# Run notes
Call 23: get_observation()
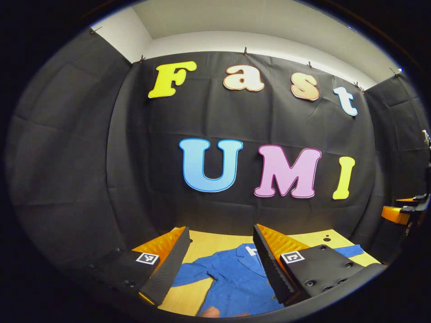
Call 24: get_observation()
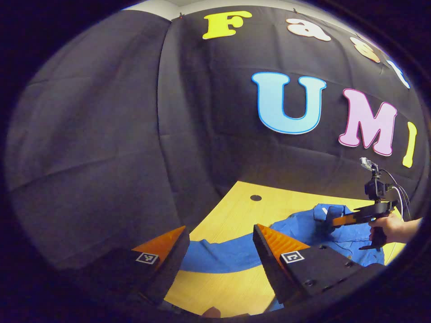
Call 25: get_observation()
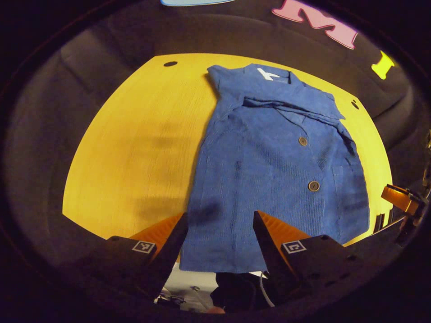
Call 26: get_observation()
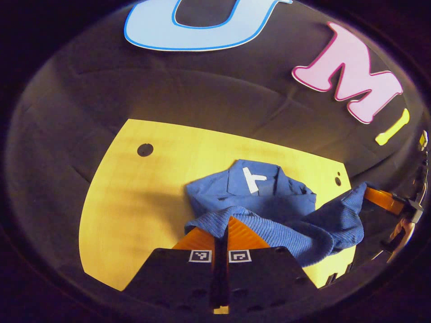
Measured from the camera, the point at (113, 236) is 28 centimeters away.
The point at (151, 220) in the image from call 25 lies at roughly 20 centimeters from the camera.
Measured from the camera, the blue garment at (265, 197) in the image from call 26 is 44 centimeters away.
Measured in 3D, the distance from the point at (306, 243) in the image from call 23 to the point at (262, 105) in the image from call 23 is 91 centimeters.
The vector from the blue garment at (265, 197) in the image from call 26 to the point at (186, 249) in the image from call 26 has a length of 41 centimeters.
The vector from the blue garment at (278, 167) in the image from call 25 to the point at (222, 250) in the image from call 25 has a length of 17 centimeters.
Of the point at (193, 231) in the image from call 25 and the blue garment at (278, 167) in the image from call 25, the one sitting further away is the blue garment at (278, 167) in the image from call 25.
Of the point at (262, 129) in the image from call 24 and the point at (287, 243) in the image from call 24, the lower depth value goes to the point at (287, 243) in the image from call 24.
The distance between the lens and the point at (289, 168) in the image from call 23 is 68 centimeters.
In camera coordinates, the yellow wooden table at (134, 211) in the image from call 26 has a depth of 35 centimeters.
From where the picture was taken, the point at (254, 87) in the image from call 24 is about 53 centimeters away.
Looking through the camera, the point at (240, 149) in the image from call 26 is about 54 centimeters away.
